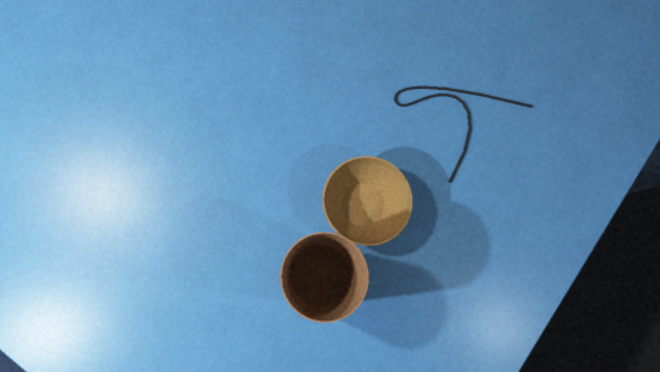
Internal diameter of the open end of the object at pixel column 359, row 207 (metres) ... 0.107 m
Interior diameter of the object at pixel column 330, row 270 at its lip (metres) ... 0.089 m
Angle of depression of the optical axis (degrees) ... 80°
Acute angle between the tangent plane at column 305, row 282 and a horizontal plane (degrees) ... 0°
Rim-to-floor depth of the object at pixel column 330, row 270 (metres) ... 0.137 m
